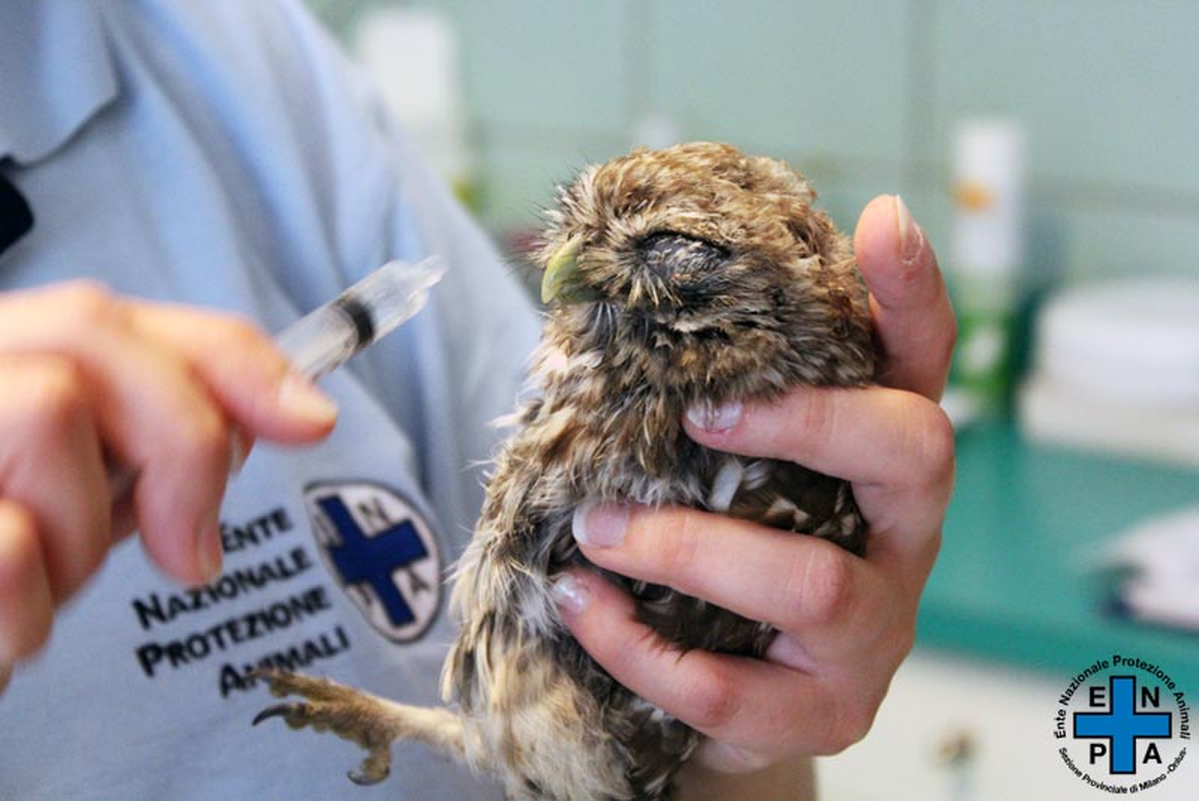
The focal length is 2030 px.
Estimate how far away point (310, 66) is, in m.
0.633
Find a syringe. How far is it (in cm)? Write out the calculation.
Location: (339, 329)
Edge pixels: (108, 491), (438, 260)
Apparent size = sqrt((438 - 108)^2 + (491 - 260)^2) = 403 px
Actual size: about 8.6 cm
Depth = focal length * actual size / apparent size = 2030 * 8.6 / 403 = 43.3 cm
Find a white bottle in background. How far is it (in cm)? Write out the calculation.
Location: (985, 257)
Edge pixels: (976, 416), (991, 119)
Apparent size = sqrt((991 - 976)^2 + (416 - 119)^2) = 297 px
Actual size: about 14.3 cm
Depth = focal length * actual size / apparent size = 2030 * 14.3 / 297 = 97.7 cm
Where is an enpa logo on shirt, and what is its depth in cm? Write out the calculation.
Location: (378, 554)
Edge pixels: (331, 483), (426, 629)
Apparent size = sqrt((426 - 331)^2 + (629 - 483)^2) = 174 px
Actual size: about 4.7 cm
Depth = focal length * actual size / apparent size = 2030 * 4.7 / 174 = 54.8 cm
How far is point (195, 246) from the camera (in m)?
0.556
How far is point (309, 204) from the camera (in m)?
0.593
